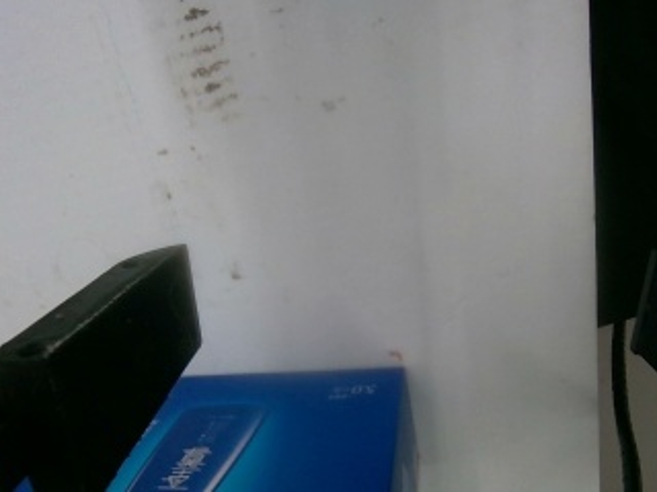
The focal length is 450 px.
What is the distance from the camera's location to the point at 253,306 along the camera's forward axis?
348 mm

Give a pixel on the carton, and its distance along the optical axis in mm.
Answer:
[294,431], 286 mm

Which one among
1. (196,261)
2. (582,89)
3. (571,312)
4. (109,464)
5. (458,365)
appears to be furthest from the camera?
(196,261)

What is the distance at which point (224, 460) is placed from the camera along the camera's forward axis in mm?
272

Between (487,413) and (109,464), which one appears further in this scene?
(487,413)

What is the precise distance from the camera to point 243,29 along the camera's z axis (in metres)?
0.289

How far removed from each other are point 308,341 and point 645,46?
33.9 centimetres

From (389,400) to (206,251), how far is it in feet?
0.565

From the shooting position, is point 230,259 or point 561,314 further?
point 230,259

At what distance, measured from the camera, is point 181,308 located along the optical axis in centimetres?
9.2

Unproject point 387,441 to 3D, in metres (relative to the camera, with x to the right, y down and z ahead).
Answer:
(0.035, 0.117, 0.262)

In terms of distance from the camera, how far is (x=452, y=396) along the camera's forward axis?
33.3cm

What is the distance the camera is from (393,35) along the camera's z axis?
270 mm

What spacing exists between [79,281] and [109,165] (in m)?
0.105

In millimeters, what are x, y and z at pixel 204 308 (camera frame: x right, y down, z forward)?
(-96, 49, 358)

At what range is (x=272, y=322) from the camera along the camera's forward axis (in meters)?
0.349

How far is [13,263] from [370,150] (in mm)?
310

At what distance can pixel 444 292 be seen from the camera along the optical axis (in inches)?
12.22
